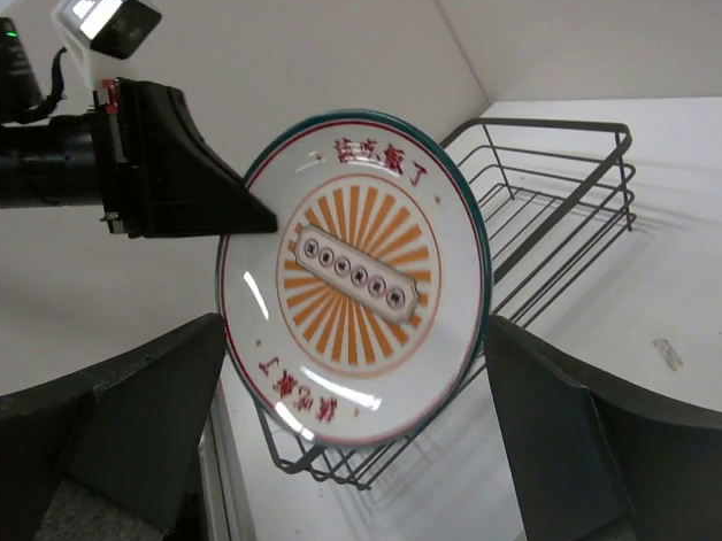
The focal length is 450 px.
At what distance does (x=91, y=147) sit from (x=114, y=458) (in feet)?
0.857

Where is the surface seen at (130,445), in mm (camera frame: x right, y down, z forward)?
(-47, 36, 93)

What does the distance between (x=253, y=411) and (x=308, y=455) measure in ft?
0.988

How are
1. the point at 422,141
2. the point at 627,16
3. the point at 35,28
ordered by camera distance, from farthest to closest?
1. the point at 35,28
2. the point at 627,16
3. the point at 422,141

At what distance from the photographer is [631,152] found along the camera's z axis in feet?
1.699

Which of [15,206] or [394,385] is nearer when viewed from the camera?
[394,385]

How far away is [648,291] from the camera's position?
385mm

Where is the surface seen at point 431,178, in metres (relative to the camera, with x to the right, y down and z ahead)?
(0.036, -0.047, 0.228)

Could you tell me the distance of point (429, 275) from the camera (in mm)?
234

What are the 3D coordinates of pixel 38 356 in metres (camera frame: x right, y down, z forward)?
(-0.496, 0.133, 0.697)

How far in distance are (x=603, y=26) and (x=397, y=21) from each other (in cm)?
33.2

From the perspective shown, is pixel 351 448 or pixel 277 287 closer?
pixel 351 448

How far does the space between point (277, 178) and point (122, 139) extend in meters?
0.097

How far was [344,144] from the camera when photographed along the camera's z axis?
263 millimetres

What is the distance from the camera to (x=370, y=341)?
25.9 centimetres

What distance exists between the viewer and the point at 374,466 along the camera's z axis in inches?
17.14

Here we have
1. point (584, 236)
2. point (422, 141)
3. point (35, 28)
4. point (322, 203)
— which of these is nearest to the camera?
point (422, 141)

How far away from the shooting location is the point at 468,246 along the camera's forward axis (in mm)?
215

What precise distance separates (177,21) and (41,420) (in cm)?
70.4

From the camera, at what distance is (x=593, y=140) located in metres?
0.577

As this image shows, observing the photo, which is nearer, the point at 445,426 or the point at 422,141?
the point at 422,141

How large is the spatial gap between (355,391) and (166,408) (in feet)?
0.537

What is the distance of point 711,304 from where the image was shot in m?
0.345
